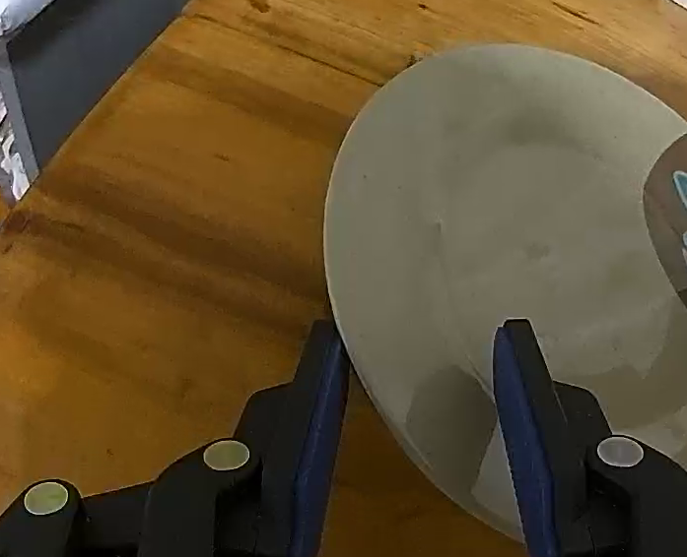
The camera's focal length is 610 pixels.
> Of pixel (659, 235) and pixel (423, 289), which sits deeper in the scene?
Pixel (659, 235)
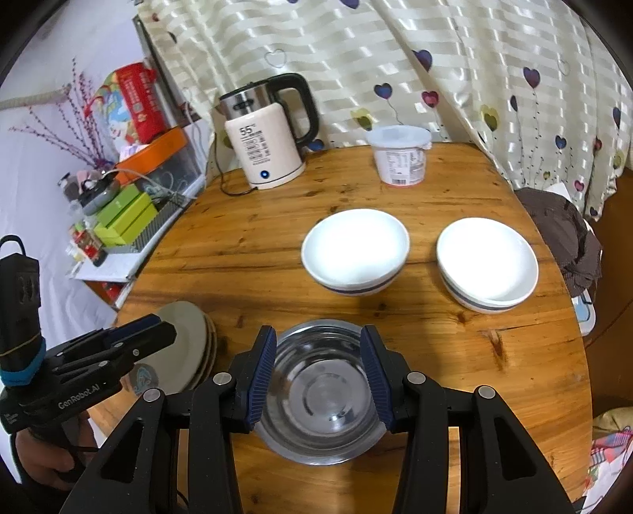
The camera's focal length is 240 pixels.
> Of pixel (452, 128) and pixel (397, 150), which sits deeper in the scene?
Pixel (452, 128)
